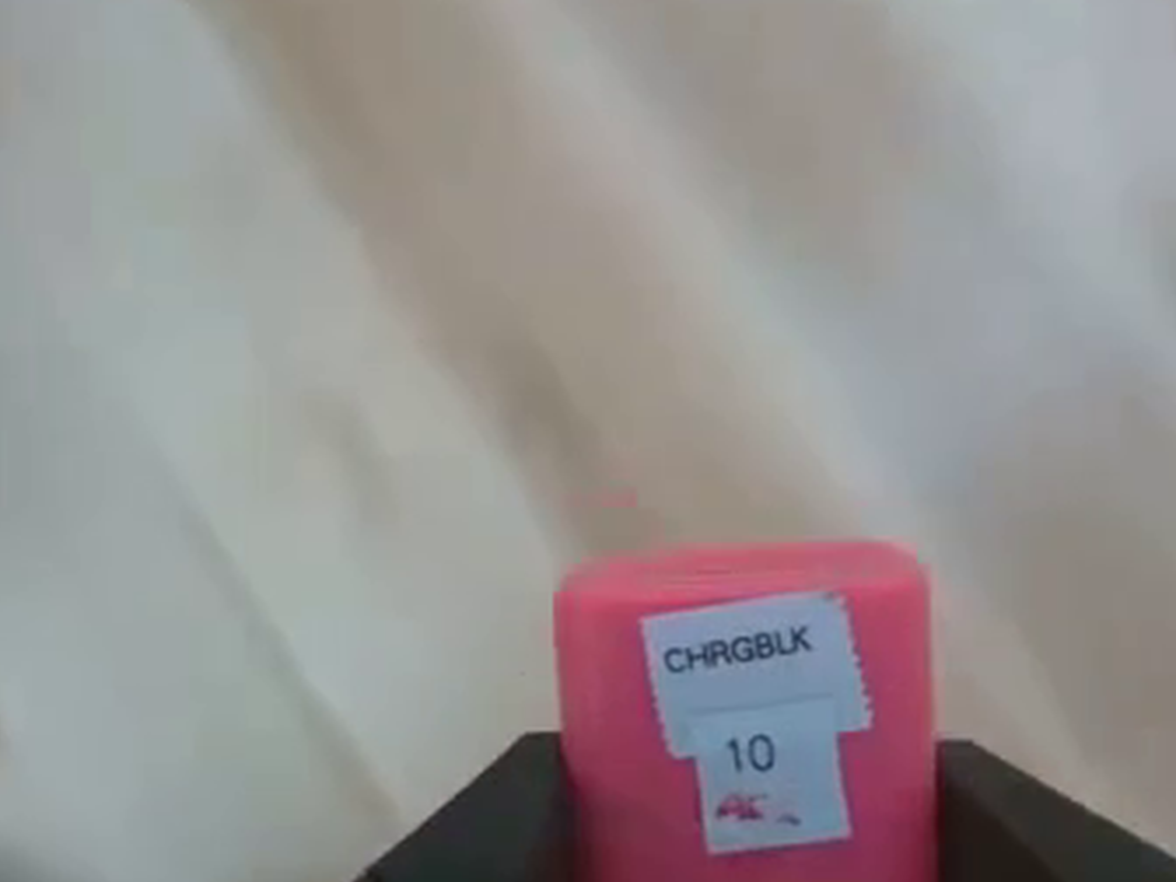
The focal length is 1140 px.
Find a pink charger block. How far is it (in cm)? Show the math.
Location: (743, 649)
Edge pixels: (574, 797), (934, 782)
Size in pixels = √((934 − 574)² + (797 − 782)²) = 360 px
Real size ≈ 2.9 cm
Distance from the camera = focal length × real size / size in pixels = 1140 × 2.9 / 360 = 9.2 cm
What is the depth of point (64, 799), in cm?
17.2
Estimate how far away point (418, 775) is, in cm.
16.6
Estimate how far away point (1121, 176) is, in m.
0.157
